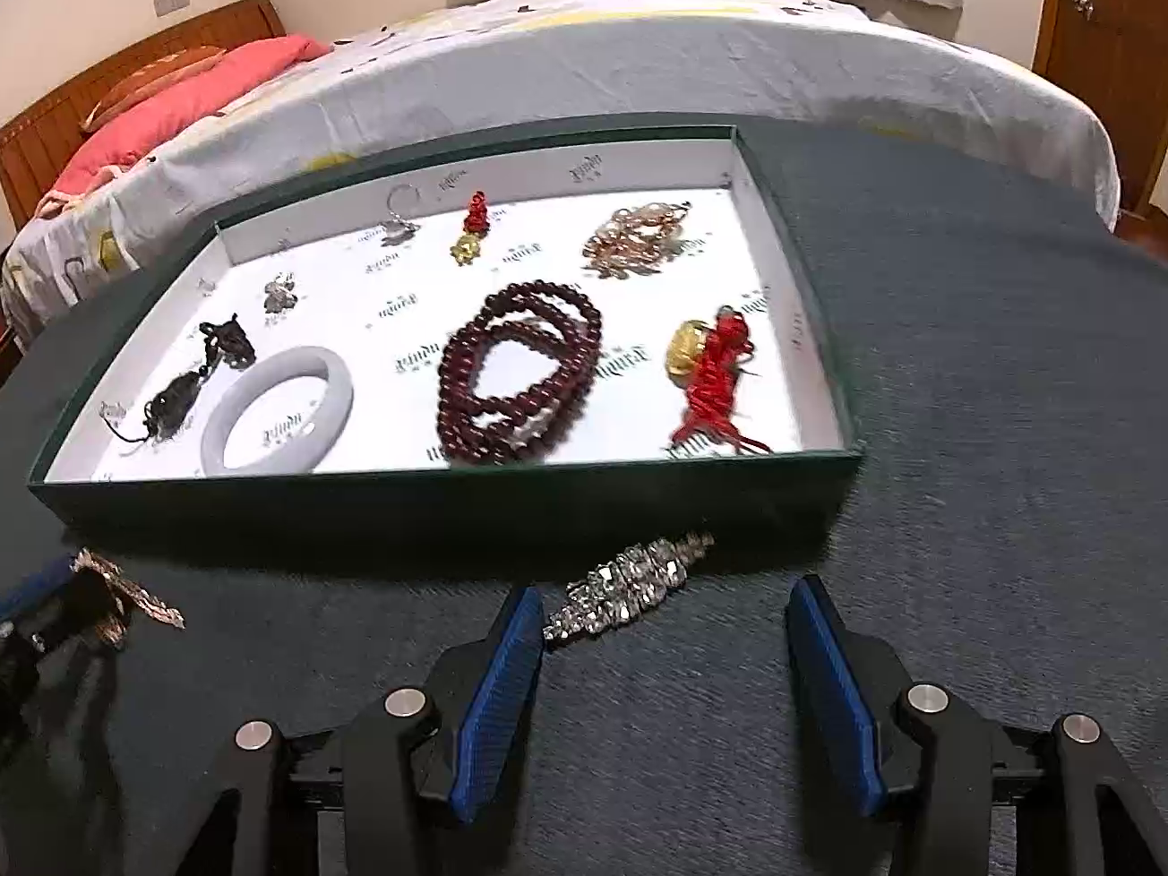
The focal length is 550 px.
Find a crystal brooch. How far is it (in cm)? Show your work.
Location: (628, 587)
Endpoints: (610, 560), (644, 613)
Apparent size = √((644 - 610)² + (613 - 560)²) = 63 px
Real size ≈ 1.4 cm
Distance from the camera = focal length × real size / apparent size = 550 × 1.4 / 63 = 12.2 cm
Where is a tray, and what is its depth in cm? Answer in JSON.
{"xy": [445, 495], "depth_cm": 11.2}
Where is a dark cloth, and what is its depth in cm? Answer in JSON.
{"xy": [1063, 484], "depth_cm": 14.3}
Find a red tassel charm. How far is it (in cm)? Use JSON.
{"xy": [712, 377], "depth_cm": 15.4}
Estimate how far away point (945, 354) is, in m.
0.180
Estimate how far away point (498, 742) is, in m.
0.080
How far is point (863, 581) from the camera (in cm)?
12.8
